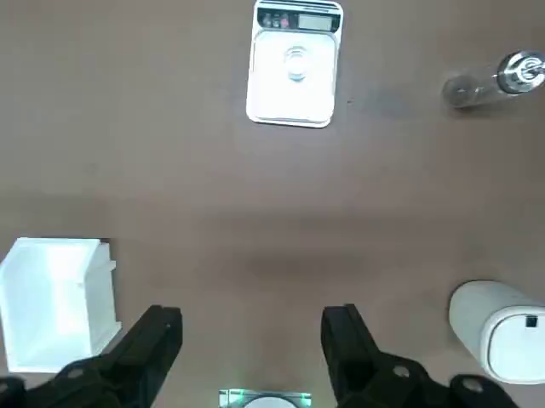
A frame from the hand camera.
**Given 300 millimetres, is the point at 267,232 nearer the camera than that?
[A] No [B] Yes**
[A] No

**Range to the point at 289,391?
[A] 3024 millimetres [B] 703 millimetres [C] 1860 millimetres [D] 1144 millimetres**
[B] 703 millimetres

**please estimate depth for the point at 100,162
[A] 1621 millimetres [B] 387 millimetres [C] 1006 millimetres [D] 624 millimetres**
[D] 624 millimetres

